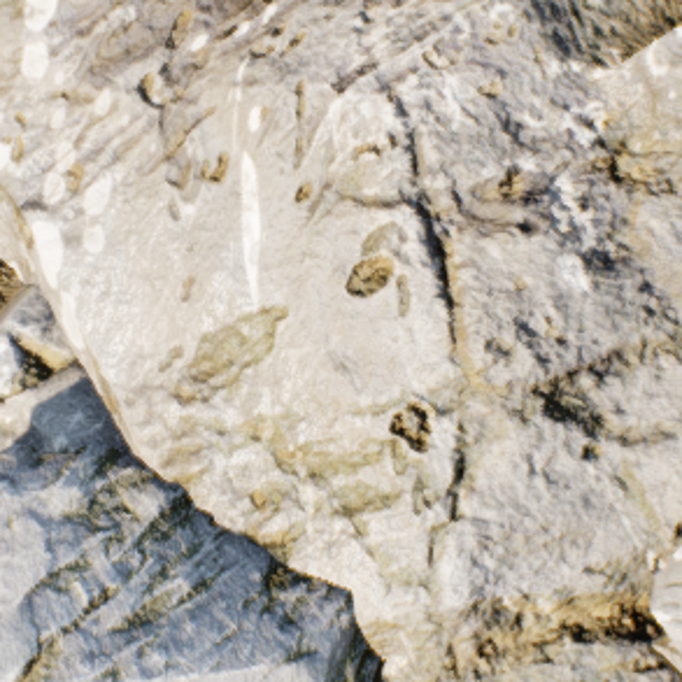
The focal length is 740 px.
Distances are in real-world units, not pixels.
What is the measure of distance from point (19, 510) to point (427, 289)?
4.59m

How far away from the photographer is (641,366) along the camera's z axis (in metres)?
7.89

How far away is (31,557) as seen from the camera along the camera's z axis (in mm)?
6783

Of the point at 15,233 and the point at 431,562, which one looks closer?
the point at 431,562

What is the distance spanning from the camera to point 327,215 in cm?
750

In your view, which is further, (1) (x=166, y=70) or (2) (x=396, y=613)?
(1) (x=166, y=70)

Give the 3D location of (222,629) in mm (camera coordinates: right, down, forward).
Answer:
(-1116, 2599, 6771)

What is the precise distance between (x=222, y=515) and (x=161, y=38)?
5.28m

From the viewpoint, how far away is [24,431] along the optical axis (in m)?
7.75

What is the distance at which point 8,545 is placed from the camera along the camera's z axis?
22.6 ft

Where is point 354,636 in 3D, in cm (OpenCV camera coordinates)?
(7, 276, 726)

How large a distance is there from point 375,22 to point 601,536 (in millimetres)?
5550

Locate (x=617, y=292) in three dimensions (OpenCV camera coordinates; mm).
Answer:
(2633, -505, 7895)

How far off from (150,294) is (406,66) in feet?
11.4

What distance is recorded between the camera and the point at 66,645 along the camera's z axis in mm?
6327

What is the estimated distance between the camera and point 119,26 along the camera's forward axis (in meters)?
8.04

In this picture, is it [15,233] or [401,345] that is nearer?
[401,345]

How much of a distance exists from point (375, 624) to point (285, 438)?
1.92 m

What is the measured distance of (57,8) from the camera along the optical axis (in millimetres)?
8070

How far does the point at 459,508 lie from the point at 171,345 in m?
3.25

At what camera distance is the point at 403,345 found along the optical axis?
7378mm
